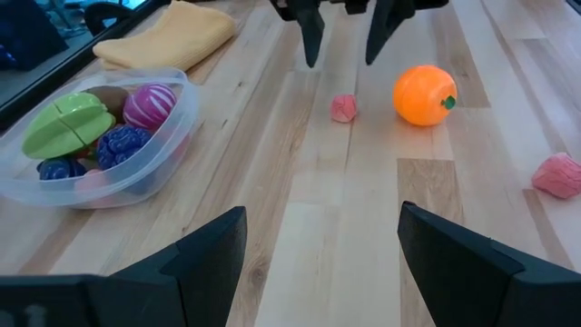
| the orange toy fruit @ (424, 91) offset from gripper (L/R) (centimeters; use signs: + is right) | 10.5 |
| lateral correction for the small pink crinkled toy @ (557, 175) | right |
| fingertips to the orange toy fruit @ (424, 91) along approach axis (centimeters) | 17.0 |
| fingertip approach offset of the small pink crinkled toy @ (557, 175) (centimeters) | 9.8 |
